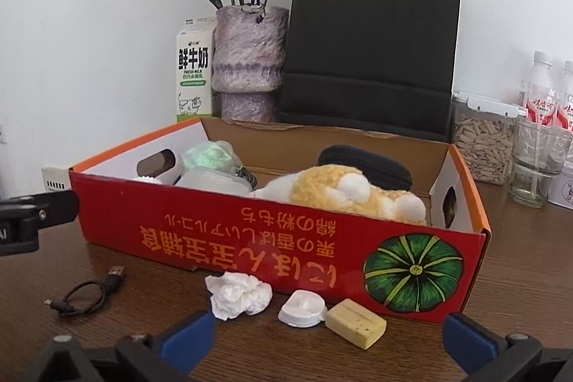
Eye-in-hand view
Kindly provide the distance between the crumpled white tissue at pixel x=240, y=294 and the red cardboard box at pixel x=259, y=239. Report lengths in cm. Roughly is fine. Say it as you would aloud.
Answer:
three centimetres
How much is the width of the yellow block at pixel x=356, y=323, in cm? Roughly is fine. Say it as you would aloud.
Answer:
two centimetres
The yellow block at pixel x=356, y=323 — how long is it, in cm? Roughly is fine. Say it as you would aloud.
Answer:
three centimetres
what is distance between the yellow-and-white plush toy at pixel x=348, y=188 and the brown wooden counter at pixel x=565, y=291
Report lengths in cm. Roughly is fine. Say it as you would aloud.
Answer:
twenty-one centimetres
